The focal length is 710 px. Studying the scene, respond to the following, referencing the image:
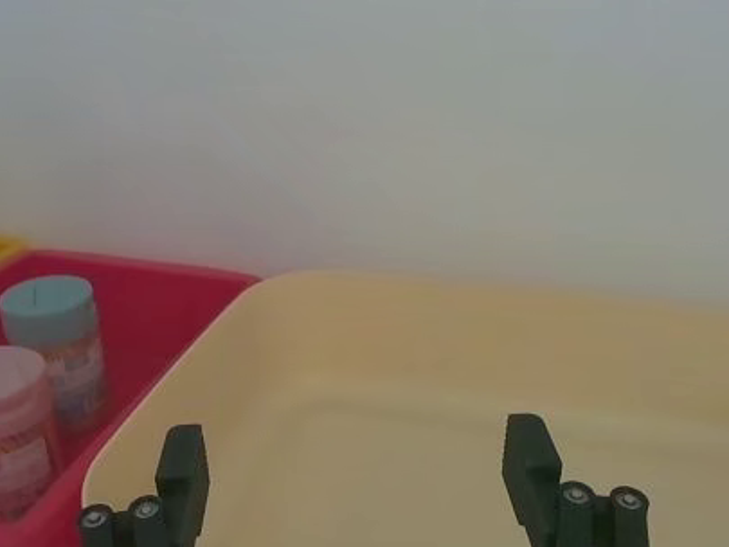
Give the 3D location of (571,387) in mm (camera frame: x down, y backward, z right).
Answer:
(66, -412, 119)

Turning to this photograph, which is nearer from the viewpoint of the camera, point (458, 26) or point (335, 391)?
point (458, 26)

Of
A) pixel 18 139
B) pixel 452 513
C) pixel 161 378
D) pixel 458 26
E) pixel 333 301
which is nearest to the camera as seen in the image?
pixel 161 378

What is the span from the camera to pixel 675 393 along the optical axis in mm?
400

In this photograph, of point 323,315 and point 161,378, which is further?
point 323,315

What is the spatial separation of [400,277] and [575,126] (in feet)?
0.415

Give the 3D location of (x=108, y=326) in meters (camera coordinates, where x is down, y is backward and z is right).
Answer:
(0.036, -0.466, -0.172)

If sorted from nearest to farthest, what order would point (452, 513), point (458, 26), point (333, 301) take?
point (452, 513)
point (458, 26)
point (333, 301)

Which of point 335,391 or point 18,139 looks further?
point 18,139

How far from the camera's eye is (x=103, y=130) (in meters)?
0.468

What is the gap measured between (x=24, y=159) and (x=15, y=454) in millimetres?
268

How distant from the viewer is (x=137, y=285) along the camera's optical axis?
0.450m

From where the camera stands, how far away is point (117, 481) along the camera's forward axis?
0.263 meters

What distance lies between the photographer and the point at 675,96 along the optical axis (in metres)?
0.377

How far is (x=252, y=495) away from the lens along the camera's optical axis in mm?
357

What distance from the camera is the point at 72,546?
0.254 m

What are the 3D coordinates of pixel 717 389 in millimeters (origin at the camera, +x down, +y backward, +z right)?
(64, -393, 193)

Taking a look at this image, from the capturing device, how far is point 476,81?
39.9 cm

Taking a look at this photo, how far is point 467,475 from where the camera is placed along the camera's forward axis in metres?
0.373

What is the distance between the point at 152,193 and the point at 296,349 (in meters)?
0.150

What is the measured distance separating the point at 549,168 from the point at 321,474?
212 mm

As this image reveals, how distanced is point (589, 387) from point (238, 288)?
21.5 centimetres

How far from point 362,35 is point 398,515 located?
261 millimetres
